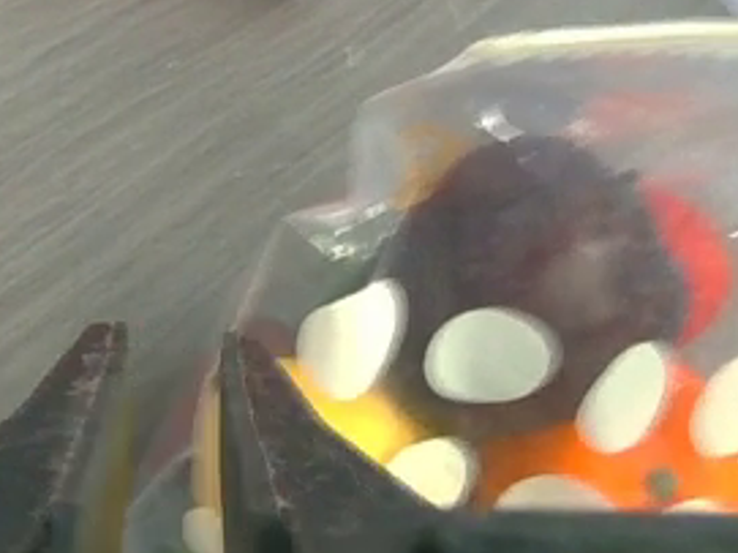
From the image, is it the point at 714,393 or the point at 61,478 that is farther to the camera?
the point at 714,393

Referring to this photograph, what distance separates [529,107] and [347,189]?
0.244 metres

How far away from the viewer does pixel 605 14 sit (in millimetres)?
663

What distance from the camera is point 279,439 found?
102 millimetres

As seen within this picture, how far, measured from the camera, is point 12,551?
0.231 feet

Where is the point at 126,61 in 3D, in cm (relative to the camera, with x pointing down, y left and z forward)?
(-9.1, 10.2, 43.9)

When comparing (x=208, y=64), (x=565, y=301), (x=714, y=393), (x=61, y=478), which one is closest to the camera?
(x=61, y=478)

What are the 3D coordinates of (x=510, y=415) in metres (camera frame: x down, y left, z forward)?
(0.032, -0.032, 0.257)

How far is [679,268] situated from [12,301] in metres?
0.217

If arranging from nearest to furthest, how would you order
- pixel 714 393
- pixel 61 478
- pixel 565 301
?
1. pixel 61 478
2. pixel 565 301
3. pixel 714 393

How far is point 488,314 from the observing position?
25.0 cm

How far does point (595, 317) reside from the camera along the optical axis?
0.260 m

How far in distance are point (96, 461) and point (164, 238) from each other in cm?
32.0

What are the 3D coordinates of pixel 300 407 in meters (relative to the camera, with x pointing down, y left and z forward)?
(0.014, 0.007, 0.113)

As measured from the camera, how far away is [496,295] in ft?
0.821

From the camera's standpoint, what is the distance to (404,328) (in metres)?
0.247

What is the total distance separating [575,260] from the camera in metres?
0.255

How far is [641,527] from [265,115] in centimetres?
44.2

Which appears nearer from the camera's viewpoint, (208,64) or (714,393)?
(714,393)

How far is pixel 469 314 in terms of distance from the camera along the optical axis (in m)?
0.250

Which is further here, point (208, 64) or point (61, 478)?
point (208, 64)

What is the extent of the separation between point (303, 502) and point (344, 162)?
1.317ft

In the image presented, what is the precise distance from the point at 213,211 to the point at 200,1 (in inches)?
4.45
